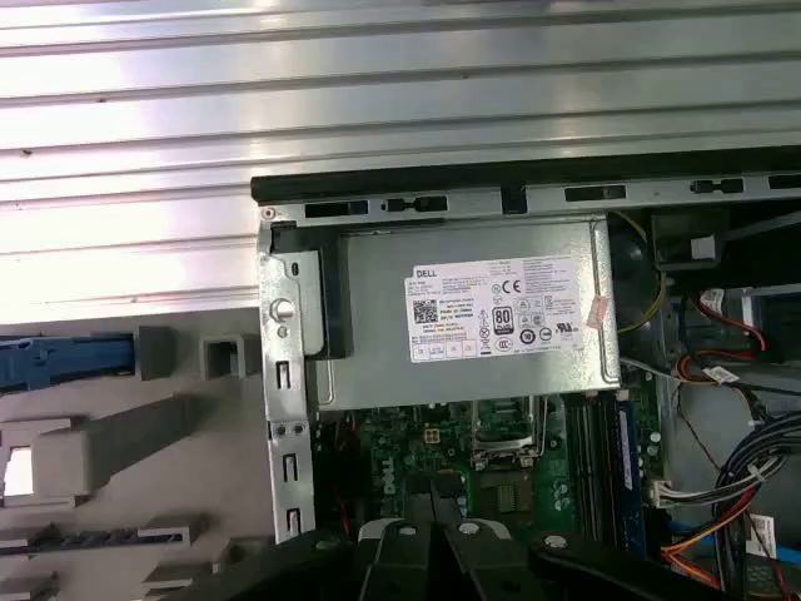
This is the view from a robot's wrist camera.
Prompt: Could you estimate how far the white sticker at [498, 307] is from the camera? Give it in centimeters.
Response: Roughly 22.0 cm.

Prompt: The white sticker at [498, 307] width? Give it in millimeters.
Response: 42 mm or so.

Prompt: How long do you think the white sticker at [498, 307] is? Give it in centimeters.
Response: I'd say 7.7 cm.

